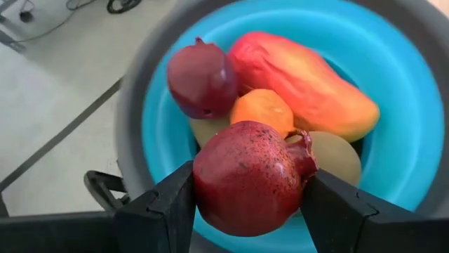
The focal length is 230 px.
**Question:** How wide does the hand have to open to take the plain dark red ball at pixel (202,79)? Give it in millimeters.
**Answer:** Roughly 40 millimeters.

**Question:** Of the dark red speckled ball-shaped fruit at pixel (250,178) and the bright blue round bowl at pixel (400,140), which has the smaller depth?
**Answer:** The dark red speckled ball-shaped fruit is closest.

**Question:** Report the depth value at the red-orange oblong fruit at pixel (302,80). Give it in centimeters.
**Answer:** Estimated at 14.9 centimeters.

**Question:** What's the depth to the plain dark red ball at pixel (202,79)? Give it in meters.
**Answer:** Depth: 0.131 meters.

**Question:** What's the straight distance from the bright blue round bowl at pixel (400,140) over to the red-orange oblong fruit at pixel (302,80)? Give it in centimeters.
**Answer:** Just about 6.9 centimeters.

